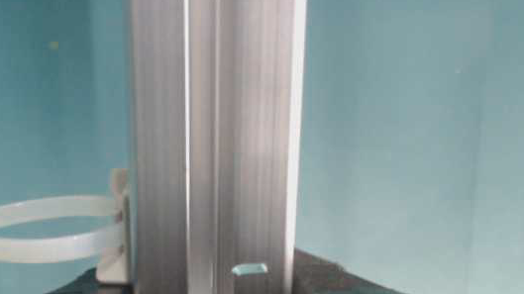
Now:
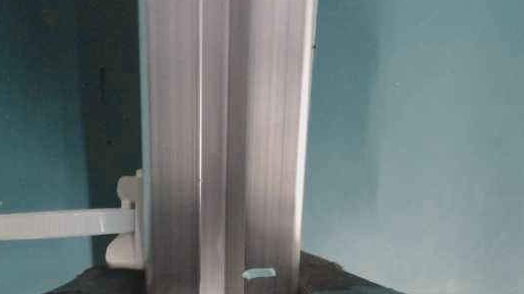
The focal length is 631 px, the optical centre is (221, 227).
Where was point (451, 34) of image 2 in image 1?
[311, 39]
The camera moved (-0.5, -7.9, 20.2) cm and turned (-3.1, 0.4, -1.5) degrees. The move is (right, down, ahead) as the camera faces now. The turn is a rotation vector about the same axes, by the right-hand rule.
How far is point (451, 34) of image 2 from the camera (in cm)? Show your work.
Match in image 1: (311, 39)
Lens distortion: small
With the camera's turn undone = (311, 39) rotated by (3.1, -0.4, 1.5) degrees = (313, 4)
Shift in x = 313 - 451 = -138 px
Pixels from centre = 313 - 221 = 92 px
Depth = (focal length * move right - pixels from centre * move ahead) / shift = (631 * (-0.5) - 92 * 20.2) / (-138) = (-315.5 - 1858.4) / (-138) = -2173.9 / (-138) = 15.8 cm
